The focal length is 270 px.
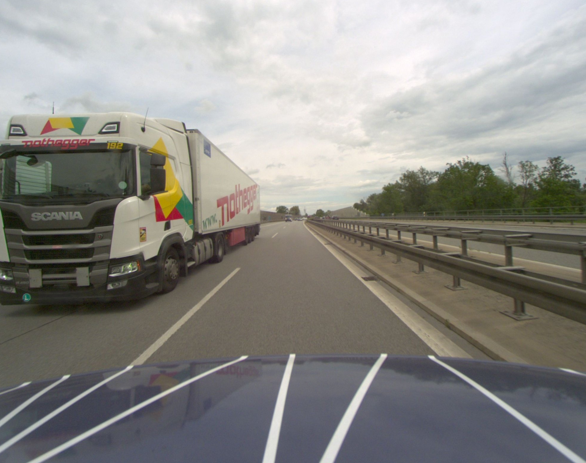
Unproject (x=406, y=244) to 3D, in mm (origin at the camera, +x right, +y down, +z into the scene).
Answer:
(4359, 499, 10539)

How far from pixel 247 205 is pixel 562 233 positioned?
16254 mm

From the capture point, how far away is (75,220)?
447cm

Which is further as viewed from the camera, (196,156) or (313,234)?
(313,234)

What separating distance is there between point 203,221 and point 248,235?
818cm

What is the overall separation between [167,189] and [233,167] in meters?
6.21

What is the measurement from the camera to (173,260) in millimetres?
5945

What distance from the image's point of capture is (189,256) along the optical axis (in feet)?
23.1

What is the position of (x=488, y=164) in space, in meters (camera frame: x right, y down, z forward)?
(37.11, -12.87, 51.22)

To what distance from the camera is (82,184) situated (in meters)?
6.06

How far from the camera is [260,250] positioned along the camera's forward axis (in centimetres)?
1358

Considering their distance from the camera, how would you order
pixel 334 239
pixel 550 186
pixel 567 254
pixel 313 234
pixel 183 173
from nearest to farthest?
pixel 567 254, pixel 183 173, pixel 334 239, pixel 313 234, pixel 550 186

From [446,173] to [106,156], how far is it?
64227mm

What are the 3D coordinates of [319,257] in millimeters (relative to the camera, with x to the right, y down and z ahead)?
(1018, 1014, 10954)

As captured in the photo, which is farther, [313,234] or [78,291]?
[313,234]

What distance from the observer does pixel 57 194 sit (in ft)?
18.7

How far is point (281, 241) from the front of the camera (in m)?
18.0

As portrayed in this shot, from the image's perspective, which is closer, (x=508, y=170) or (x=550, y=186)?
(x=550, y=186)

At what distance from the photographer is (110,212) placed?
4.46 meters

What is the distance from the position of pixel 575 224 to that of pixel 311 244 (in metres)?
17.3

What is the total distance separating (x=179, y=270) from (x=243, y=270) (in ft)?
8.33

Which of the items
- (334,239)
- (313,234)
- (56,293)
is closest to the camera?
(56,293)

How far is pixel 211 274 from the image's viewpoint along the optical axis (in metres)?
8.11
